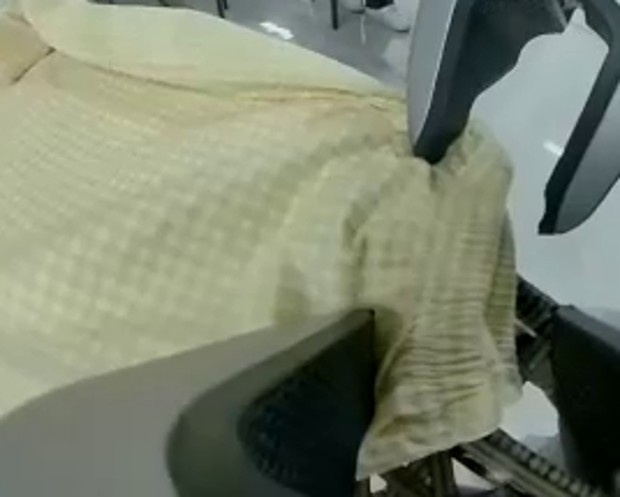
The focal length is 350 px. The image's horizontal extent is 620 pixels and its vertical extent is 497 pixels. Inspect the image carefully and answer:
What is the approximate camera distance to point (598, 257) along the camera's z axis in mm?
809

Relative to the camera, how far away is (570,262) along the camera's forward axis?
0.821m

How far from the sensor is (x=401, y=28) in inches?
53.88

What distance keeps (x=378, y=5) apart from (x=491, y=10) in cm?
170.1

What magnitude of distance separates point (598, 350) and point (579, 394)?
0.056 feet

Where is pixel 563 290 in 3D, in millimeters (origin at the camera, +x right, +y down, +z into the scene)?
(653, 153, 795)

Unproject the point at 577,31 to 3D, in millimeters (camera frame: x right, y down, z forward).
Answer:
(1457, -1209, 1313)

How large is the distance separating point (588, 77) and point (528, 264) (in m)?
1.119

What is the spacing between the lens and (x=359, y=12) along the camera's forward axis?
1448mm

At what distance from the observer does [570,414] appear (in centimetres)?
7.3

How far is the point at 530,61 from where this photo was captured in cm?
120.9

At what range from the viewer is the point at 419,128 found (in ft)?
0.414

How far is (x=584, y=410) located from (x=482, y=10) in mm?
135

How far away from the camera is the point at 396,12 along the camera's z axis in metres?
1.433

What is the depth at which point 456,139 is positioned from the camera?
5.06 inches

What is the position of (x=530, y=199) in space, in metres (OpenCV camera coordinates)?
(0.659, -0.121, 0.917)
